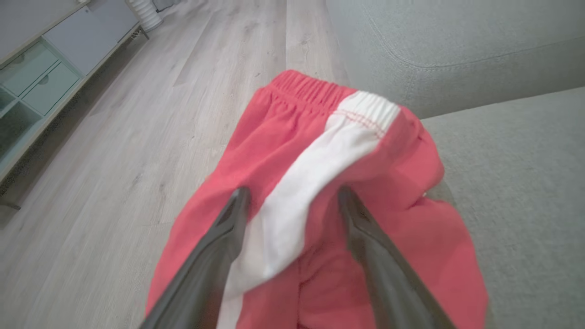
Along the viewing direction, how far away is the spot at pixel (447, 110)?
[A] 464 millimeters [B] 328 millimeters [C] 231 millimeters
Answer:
B
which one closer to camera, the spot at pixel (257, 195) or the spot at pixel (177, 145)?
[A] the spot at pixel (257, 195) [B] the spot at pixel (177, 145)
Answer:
A
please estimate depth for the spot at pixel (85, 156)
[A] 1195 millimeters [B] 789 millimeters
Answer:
A
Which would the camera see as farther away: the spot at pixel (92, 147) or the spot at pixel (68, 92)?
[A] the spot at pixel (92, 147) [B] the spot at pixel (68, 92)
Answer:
B
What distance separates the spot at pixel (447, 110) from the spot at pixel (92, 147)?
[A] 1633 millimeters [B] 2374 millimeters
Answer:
A
